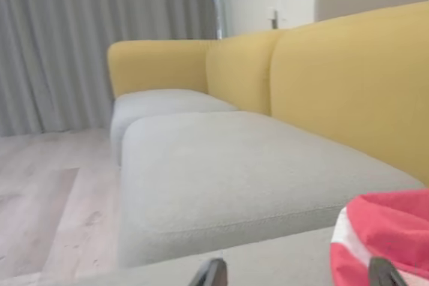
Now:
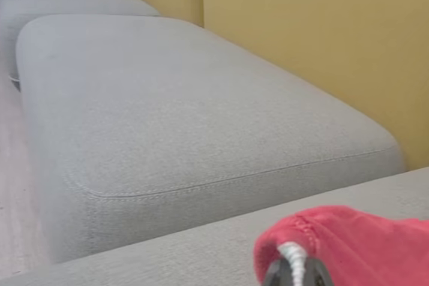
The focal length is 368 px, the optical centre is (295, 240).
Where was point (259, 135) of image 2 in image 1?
[291, 185]
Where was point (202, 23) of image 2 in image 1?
[269, 113]
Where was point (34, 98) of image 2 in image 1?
[125, 172]
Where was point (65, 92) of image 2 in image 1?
[146, 165]
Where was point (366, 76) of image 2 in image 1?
[398, 136]
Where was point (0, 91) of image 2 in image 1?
[110, 179]
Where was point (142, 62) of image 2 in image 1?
[209, 141]
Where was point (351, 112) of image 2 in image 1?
[383, 166]
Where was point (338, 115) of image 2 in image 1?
[368, 169]
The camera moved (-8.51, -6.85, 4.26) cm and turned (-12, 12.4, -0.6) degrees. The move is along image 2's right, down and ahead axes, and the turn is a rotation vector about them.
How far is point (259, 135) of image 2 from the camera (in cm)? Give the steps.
Match in image 1: (291, 185)
Lens distortion: small
Without the rotation = (291, 185) rotated by (12, -12.4, 0.6) degrees = (208, 99)
Disparity in x = 208 − 259 = -51 px
Pixels from centre = 208 − 295 = -87 px
Depth = (focal length × move right − pixels from centre × move ahead) / disparity = (368 × (-8.51) − (-87) × 4.26) / (-51) = (-3131.68 − (-370.62)) / (-51) = -2761.06 / (-51) = 54.1 cm
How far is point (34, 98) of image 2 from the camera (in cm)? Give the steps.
Match in image 1: (125, 172)
Lens distortion: too large to triangulate
Depth by eye ≈ 64.5 cm
